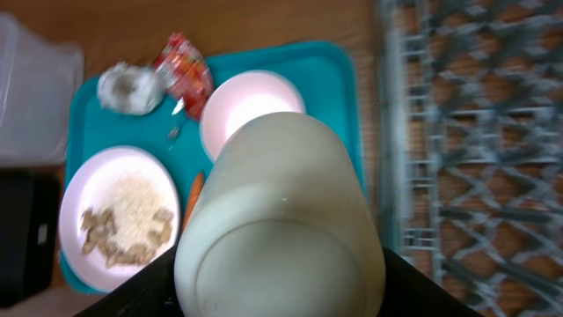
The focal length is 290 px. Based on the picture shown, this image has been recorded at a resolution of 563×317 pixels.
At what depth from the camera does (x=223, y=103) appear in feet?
1.120

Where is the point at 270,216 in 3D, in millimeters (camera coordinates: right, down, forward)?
(-2, 15, 73)

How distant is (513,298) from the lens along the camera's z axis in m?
0.267

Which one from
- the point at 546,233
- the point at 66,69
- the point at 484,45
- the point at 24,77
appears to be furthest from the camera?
the point at 66,69

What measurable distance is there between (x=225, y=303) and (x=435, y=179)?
11.68 inches

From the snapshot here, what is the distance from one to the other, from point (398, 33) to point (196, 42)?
0.282 meters

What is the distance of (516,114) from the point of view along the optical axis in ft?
0.957

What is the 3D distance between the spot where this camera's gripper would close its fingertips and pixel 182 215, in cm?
30.8

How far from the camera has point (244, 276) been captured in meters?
0.074

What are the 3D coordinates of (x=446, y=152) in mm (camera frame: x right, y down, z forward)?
(182, -5, 309)

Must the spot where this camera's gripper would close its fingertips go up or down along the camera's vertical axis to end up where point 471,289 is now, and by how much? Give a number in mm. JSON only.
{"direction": "down", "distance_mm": 97}

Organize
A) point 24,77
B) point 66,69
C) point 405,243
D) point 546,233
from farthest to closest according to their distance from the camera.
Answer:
1. point 66,69
2. point 24,77
3. point 546,233
4. point 405,243

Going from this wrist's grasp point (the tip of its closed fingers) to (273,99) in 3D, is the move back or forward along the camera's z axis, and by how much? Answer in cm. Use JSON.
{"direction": "forward", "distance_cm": 24.0}

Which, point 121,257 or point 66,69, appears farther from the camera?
point 66,69

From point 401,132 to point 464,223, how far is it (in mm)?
145

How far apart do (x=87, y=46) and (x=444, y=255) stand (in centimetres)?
58.1

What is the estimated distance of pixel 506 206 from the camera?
28.9cm

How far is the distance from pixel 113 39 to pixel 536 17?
548 mm

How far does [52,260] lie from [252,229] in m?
0.493

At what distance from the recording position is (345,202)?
81 millimetres

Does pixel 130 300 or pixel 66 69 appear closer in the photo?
pixel 130 300

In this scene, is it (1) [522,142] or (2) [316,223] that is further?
(1) [522,142]

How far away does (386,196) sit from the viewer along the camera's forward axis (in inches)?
11.30

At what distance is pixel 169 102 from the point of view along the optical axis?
1.315ft

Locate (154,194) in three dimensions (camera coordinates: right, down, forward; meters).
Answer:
(-0.166, 0.049, 0.380)

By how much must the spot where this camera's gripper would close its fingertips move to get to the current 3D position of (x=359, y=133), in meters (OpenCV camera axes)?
(0.092, -0.062, 0.230)

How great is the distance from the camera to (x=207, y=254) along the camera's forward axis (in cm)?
7.4
